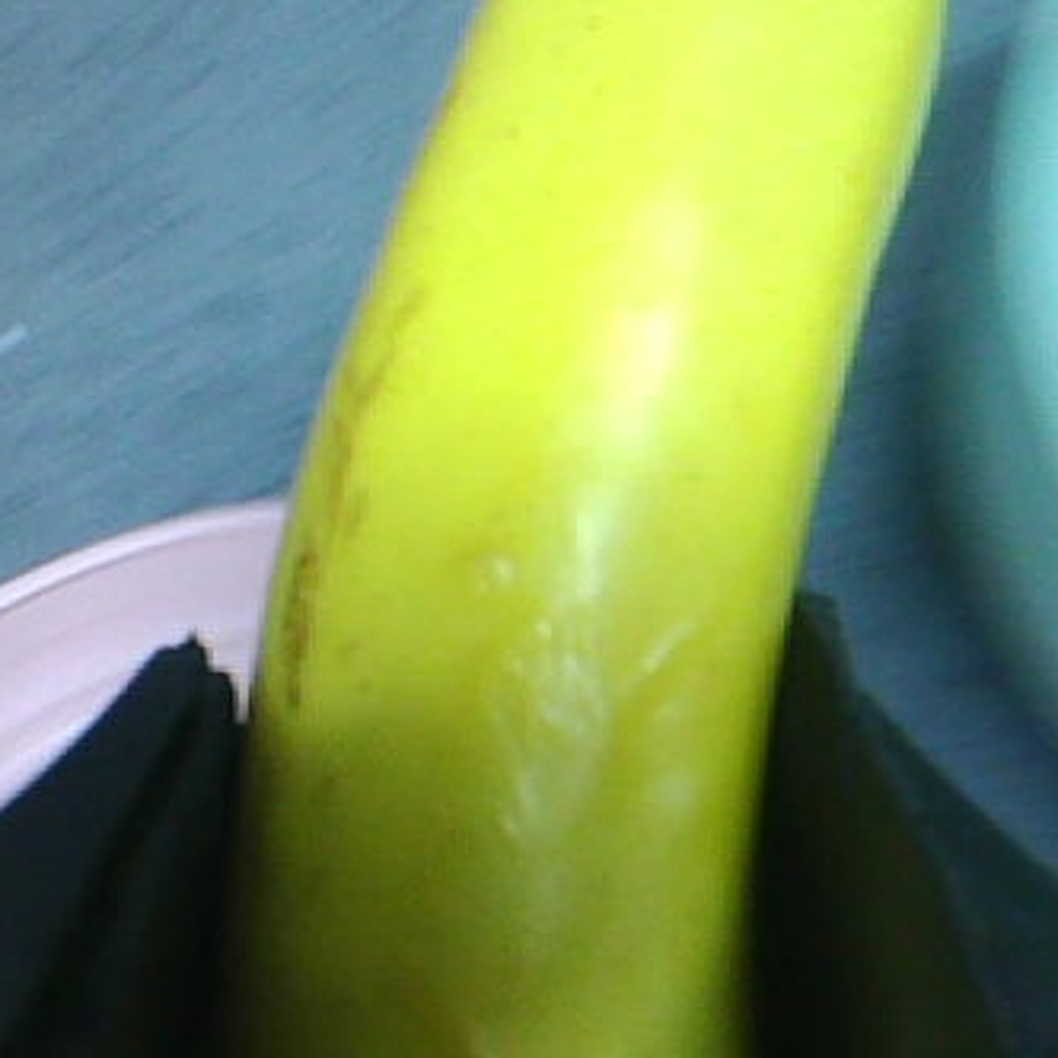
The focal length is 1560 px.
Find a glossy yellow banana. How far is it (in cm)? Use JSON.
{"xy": [549, 505], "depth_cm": 10.1}
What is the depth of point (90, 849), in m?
0.088
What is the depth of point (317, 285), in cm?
29.1
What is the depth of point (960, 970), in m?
0.081
